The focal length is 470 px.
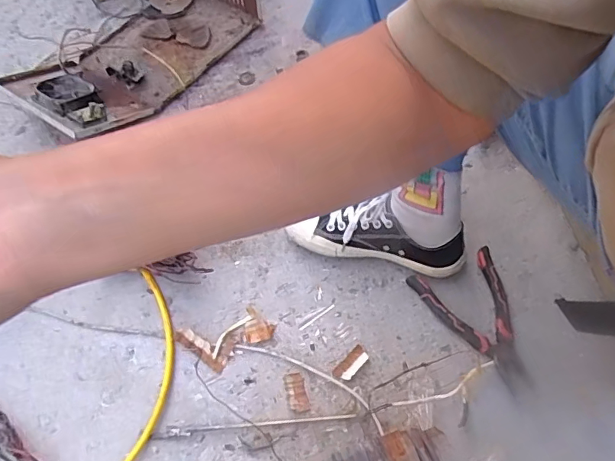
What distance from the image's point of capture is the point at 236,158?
222 mm

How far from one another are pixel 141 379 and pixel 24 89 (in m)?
0.522

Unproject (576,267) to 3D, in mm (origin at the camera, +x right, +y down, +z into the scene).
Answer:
(362, 50, 623)

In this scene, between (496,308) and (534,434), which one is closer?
(534,434)

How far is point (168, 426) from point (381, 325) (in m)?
0.291

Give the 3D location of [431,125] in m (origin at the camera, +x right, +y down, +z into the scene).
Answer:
(0.069, -0.058, 0.259)

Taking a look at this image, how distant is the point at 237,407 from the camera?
0.583 metres

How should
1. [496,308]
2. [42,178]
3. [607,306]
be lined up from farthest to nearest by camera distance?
[496,308] > [607,306] > [42,178]

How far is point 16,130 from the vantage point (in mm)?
826

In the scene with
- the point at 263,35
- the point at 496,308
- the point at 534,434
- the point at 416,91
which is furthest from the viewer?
the point at 263,35

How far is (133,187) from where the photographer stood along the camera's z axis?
0.204 metres

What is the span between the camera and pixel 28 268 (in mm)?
189

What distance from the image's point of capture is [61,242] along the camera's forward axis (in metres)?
0.191

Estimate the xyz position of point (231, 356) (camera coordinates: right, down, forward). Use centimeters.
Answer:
(-9.7, 16.1, 61.2)

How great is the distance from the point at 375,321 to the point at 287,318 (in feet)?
0.387

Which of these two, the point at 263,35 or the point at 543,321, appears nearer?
the point at 543,321

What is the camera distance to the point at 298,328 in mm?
629

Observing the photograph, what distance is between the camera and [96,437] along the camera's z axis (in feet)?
1.870

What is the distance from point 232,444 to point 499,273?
414mm

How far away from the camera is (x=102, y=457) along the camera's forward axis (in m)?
0.555

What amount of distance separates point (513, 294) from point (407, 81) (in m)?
0.464

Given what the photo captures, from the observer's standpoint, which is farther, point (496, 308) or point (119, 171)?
point (496, 308)

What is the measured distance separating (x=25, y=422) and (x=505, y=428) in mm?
566
